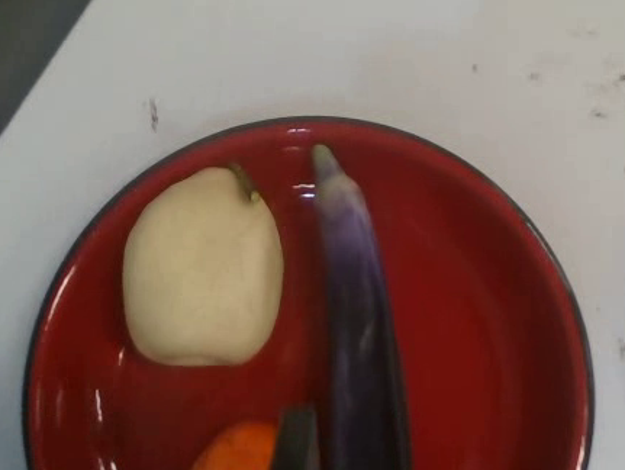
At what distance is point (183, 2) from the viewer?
467mm

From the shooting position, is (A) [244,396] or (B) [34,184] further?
(B) [34,184]

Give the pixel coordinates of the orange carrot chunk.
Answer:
[231,469]

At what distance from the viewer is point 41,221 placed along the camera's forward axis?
1.446ft

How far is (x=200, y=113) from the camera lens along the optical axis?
450mm

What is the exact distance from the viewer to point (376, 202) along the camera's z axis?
1.386 ft

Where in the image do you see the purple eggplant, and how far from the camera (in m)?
(360, 345), 0.383 m

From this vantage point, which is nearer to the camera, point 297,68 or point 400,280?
point 400,280

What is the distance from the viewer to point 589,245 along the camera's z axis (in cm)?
41.8

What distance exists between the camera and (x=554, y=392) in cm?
37.5

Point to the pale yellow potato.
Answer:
(202, 271)

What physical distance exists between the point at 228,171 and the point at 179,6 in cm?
11.4

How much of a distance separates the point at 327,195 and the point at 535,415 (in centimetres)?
13.8

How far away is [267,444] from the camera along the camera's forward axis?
1.176ft

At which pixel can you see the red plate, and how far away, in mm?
(490,332), 404 mm

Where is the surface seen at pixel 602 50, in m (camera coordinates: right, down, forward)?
(0.146, -0.093, 0.444)

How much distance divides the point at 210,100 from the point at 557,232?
185 mm

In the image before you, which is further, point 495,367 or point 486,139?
point 486,139

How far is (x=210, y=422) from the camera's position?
40.5 cm

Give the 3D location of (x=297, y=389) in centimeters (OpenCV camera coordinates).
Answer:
(-0.7, 7.2, 40.6)

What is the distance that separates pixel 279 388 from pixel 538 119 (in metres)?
0.185
